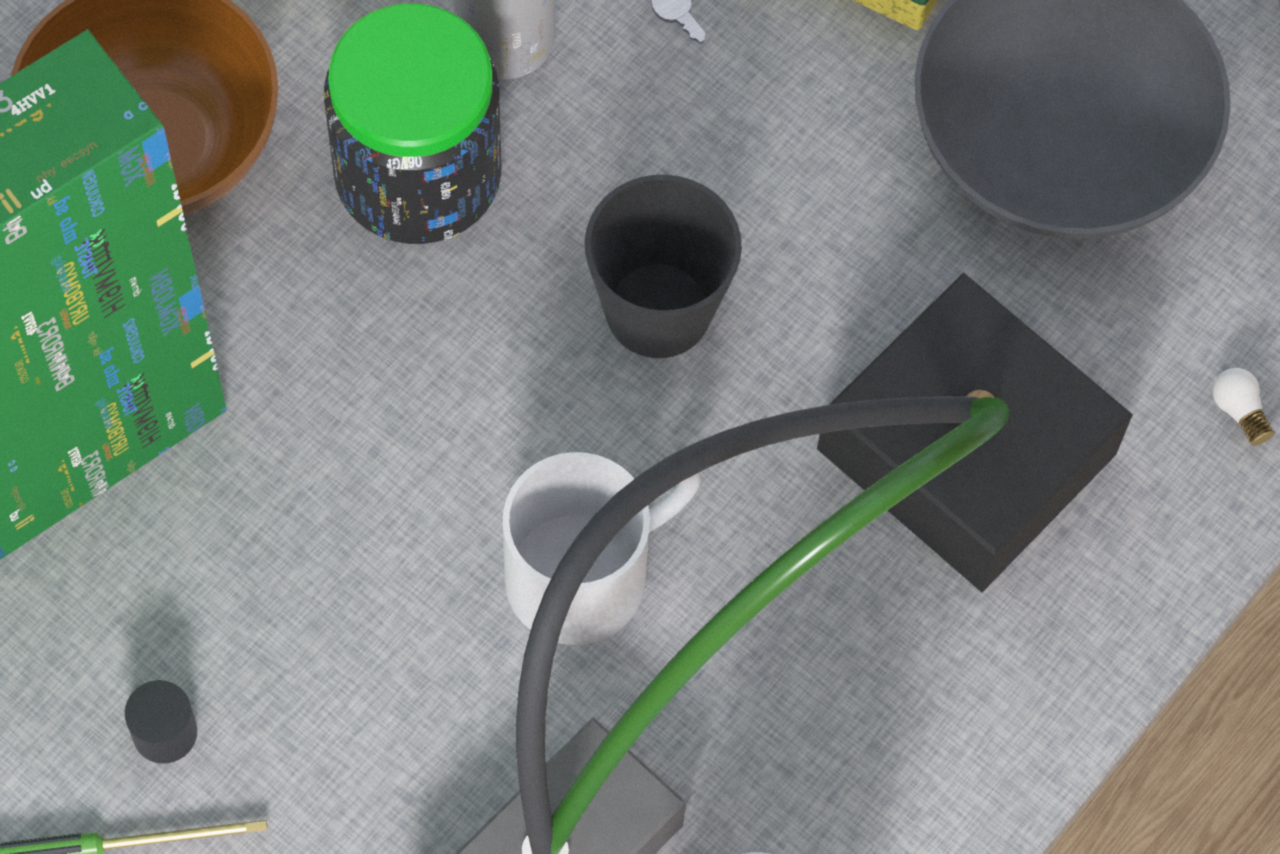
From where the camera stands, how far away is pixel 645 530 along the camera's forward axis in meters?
1.585

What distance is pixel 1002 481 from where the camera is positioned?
1.624m

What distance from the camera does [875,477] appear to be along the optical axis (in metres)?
1.654

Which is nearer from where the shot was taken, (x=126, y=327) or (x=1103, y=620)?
(x=126, y=327)

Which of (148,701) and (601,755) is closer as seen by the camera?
(601,755)

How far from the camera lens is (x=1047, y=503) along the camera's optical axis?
1.626 meters

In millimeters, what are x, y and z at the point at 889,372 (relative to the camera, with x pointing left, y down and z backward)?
(-123, -27, -1645)

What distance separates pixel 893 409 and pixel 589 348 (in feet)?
0.629

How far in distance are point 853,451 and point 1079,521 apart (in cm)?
12.3

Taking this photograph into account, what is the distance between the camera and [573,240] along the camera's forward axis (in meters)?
1.731

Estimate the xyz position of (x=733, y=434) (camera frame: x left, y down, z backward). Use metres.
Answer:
(-0.042, 0.003, -1.503)

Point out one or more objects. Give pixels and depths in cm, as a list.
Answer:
- cylinder (161,721): 159.0 cm
- cup (661,261): 172.1 cm

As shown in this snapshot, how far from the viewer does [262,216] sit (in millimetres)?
1732

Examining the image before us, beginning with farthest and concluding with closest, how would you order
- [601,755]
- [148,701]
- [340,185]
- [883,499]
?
[340,185] > [148,701] > [601,755] > [883,499]

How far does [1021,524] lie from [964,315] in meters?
0.113

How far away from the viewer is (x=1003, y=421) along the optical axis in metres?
1.460

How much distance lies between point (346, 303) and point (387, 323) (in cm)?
2.4

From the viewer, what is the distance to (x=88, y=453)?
162.1 cm
